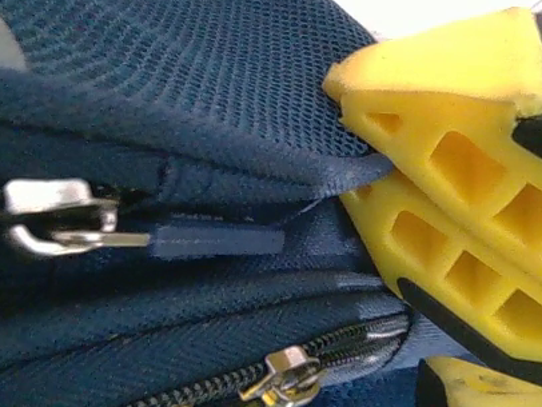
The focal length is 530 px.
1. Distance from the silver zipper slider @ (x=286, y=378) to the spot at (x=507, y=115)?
0.054 meters or so.
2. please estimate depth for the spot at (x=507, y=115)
Roughly 0.074 meters from the viewpoint.
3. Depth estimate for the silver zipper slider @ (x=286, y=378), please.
The camera is 0.087 meters from the silver zipper slider @ (x=286, y=378).
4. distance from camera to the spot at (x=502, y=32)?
Roughly 0.088 meters from the viewpoint.
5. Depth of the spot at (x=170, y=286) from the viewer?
Roughly 0.078 meters from the viewpoint.
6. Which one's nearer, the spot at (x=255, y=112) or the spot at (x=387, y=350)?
The spot at (x=255, y=112) is nearer.
